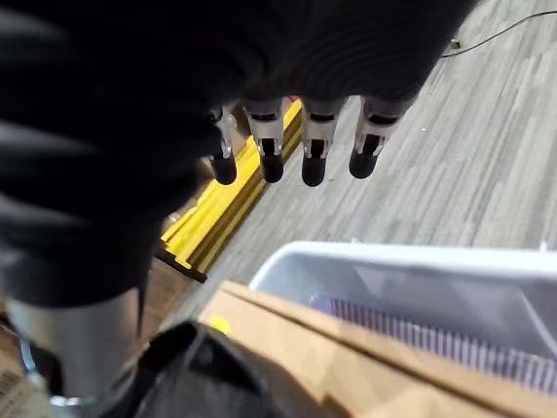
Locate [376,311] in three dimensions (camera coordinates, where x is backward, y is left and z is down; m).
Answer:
(-0.296, -0.095, 0.099)

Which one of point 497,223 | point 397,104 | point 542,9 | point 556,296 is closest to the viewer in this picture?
point 397,104

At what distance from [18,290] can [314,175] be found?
15.7cm

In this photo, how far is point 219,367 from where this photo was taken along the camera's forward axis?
0.466 feet

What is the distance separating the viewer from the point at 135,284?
0.075 metres

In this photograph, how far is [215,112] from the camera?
7.2 centimetres

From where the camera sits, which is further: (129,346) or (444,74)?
(444,74)

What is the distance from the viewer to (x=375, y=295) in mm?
285

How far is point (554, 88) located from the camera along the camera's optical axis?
0.790 m

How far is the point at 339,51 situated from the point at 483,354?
0.241m

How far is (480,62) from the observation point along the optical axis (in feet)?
3.380

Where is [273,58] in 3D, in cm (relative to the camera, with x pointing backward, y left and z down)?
(-6.9, 0.1, -3.3)

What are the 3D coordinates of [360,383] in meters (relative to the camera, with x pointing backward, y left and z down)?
(-0.149, -0.040, 0.086)

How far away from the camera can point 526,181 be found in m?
0.703

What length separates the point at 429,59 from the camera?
86 mm

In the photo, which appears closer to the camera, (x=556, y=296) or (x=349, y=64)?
(x=349, y=64)

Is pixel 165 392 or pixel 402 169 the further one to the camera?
pixel 402 169

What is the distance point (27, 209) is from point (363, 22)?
0.074m

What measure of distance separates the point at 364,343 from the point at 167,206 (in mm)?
136

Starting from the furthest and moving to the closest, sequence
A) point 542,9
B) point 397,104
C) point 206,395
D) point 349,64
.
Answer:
point 542,9
point 206,395
point 397,104
point 349,64

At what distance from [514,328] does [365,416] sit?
0.436ft

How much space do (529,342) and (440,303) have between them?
0.184 ft

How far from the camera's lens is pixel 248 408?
4.80 inches
